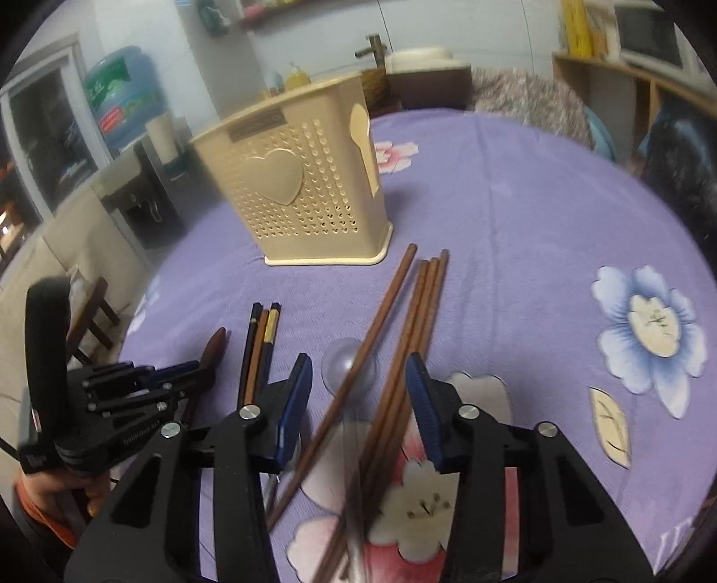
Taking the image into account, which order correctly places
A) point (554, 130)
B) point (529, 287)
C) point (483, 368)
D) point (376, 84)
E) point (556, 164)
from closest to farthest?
point (483, 368)
point (529, 287)
point (556, 164)
point (554, 130)
point (376, 84)

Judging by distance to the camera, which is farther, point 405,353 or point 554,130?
point 554,130

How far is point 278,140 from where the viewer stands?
0.165 meters

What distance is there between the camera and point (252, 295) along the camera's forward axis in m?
0.254

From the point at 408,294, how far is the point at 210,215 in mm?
412

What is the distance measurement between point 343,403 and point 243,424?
9.4 cm

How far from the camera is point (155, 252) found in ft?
2.962

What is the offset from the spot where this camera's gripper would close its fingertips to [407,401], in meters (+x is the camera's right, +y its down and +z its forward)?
(0.027, 0.029, 0.022)

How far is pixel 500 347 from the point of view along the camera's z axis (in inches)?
6.20

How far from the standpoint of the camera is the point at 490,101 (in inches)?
21.97

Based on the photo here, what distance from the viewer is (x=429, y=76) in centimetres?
50.7

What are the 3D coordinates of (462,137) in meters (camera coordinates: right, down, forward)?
(0.173, -0.256, 0.387)

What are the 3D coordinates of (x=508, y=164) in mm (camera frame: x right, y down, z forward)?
(200, -167, 302)

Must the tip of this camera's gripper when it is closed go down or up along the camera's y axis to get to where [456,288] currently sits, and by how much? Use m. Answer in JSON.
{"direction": "up", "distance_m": 0.038}

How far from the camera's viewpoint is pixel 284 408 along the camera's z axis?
81mm

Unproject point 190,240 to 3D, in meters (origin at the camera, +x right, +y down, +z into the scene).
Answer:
(-0.282, -0.083, 0.395)

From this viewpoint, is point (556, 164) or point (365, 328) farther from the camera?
point (556, 164)

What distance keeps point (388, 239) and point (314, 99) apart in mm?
143

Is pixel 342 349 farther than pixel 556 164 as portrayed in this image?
No

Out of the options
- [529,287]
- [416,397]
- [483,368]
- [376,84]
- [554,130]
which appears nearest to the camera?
[416,397]

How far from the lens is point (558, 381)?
129mm

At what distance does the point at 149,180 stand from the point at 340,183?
2.828 feet

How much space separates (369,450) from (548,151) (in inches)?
17.57

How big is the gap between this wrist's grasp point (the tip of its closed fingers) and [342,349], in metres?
0.061

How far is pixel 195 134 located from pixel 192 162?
183 millimetres

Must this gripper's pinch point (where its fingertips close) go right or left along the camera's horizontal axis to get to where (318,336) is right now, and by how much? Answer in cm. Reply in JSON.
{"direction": "left", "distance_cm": 3.1}

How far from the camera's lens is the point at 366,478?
0.125 meters
